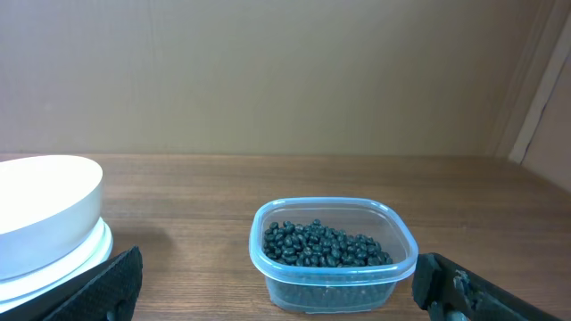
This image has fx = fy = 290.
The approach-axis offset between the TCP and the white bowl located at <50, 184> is 24 cm.
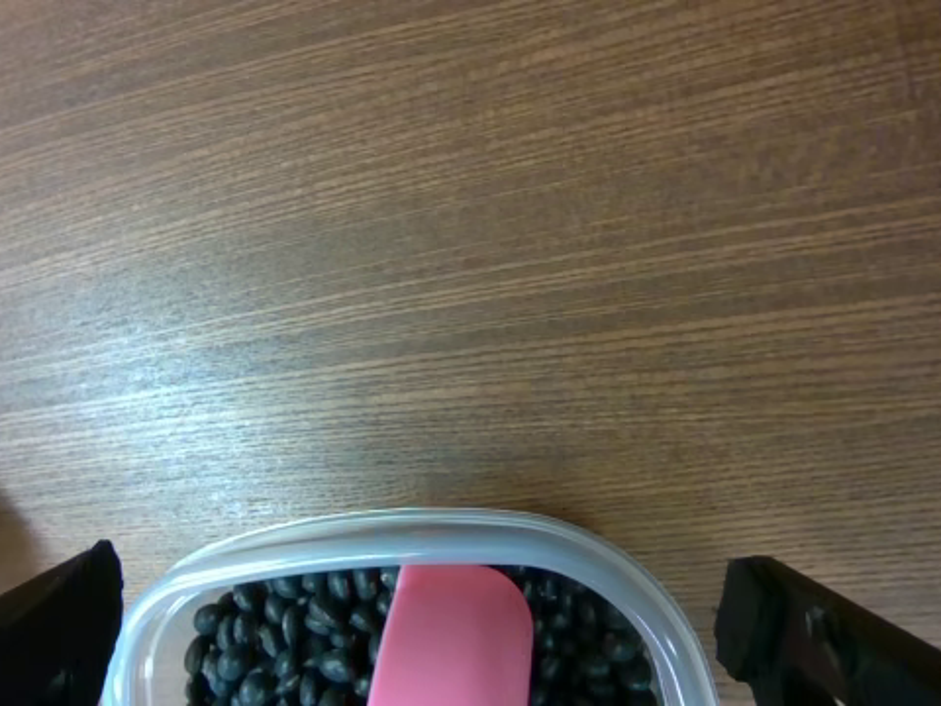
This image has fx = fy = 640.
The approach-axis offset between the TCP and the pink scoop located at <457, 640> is 3 cm.
